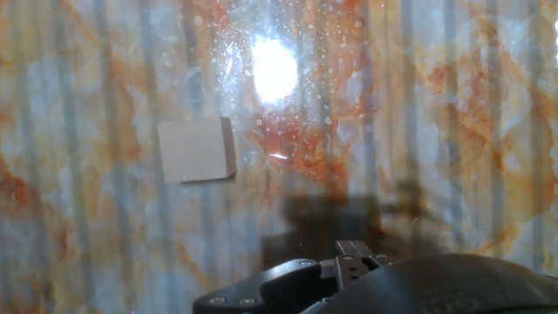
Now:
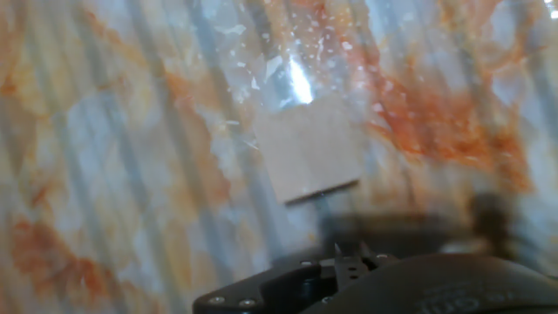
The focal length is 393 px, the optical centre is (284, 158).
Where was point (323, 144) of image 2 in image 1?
[203, 140]
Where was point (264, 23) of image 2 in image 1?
[193, 39]
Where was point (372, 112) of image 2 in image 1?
[254, 124]
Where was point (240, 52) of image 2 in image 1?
[170, 56]
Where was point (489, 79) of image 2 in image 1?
[336, 123]
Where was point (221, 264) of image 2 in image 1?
[122, 205]
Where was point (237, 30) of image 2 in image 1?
[171, 39]
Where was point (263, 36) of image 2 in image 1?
[190, 49]
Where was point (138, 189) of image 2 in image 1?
[70, 136]
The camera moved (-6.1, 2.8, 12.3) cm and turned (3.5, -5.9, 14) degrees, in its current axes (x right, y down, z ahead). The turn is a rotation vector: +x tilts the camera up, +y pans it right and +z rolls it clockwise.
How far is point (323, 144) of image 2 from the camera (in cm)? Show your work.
Match in image 1: (203, 140)
Lens distortion: small
Without the rotation = (203, 140) rotated by (-3.5, 5.9, -14) degrees = (245, 179)
Shift in x = 245 - 323 = -78 px
Pixels from centre = 245 - 284 = -39 px
Depth = (focal length · move right - pixels from centre · move ahead) / shift = (393 · (-6.1) - (-39) · 12.3) / (-78) = (-2397.3 - (-479.7)) / (-78) = -1917.6 / (-78) = 24.6 cm
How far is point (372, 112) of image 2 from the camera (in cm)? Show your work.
Match in image 1: (254, 124)
Lens distortion: small
Without the rotation = (254, 124) rotated by (-3.5, 5.9, -14) degrees = (290, 151)
Shift in x = 290 - 372 = -82 px
Pixels from centre = 290 - 284 = 6 px
Depth = (focal length · move right - pixels from centre · move ahead) / shift = (393 · (-6.1) - 6 · 12.3) / (-82) = (-2397.3 - 73.8) / (-82) = -2471.1 / (-82) = 30.1 cm
